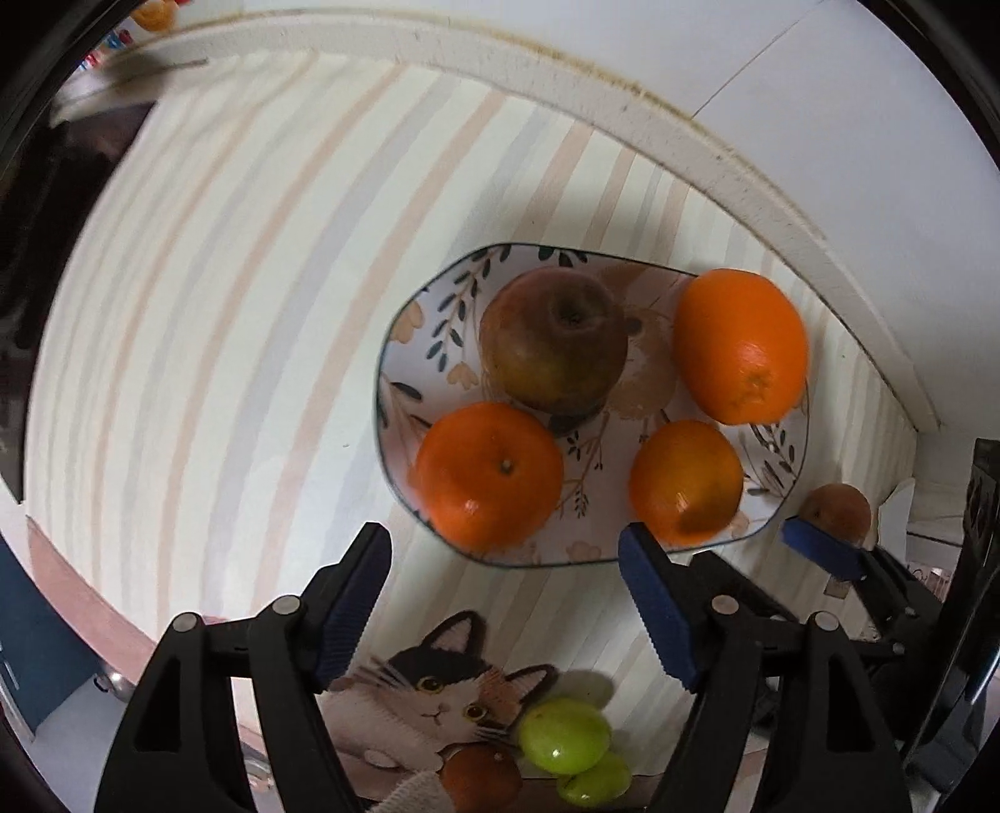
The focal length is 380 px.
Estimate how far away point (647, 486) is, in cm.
17.2
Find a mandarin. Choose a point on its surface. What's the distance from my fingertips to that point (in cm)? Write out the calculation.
Where the fingertips would meet: at (501, 523), depth ~ 13.1 cm
Mandarin: at (489, 471), depth ~ 14.2 cm
Forward = object depth - fingertip depth = 14.2 - 13.1 = 1.1 cm
Right of the fingertips ~ -0.4 cm
Down from the fingertips ~ -1.7 cm
Distance = sqrt(forward**2 + right**2 + down**2) = sqrt(1.1**2 + (-0.4)**2 + (-1.7)**2) = 2.1 cm
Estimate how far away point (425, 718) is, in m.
0.20
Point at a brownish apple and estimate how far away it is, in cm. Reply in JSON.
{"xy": [554, 336], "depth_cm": 13.7}
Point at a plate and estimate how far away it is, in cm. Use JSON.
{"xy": [400, 326], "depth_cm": 16.3}
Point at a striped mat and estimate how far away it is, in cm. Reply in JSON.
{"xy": [219, 344], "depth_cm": 17.2}
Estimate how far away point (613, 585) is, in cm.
21.5
